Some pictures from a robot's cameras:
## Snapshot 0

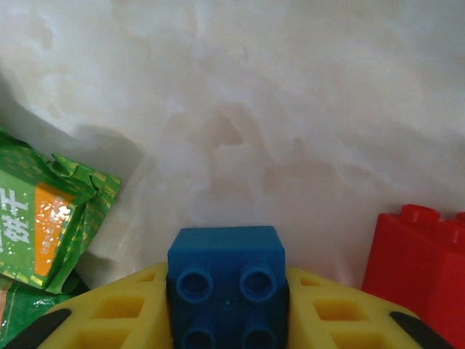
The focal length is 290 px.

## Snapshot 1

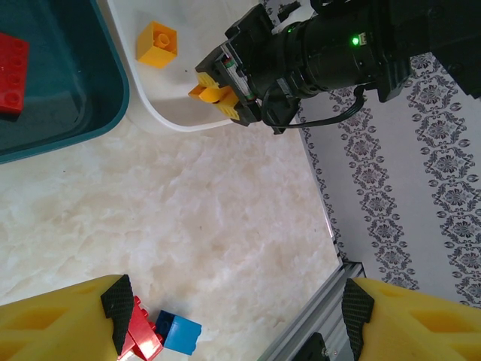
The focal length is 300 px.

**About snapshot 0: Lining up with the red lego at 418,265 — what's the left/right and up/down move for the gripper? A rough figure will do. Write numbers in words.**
Two inches right, then one inch up.

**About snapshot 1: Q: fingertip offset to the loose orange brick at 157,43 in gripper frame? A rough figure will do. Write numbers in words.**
Four inches left, then three inches up, then twelve inches forward.

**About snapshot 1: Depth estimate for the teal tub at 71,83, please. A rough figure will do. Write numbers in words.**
Twelve inches.

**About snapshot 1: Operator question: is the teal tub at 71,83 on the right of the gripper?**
No.

